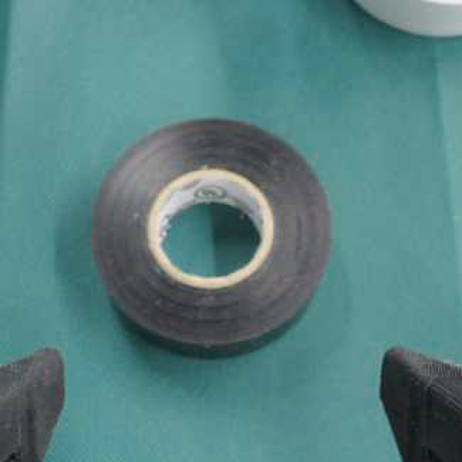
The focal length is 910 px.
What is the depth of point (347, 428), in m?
0.264
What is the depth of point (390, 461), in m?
0.261
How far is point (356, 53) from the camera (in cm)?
29.6
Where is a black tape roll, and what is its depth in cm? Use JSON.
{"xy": [194, 162], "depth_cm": 26.7}
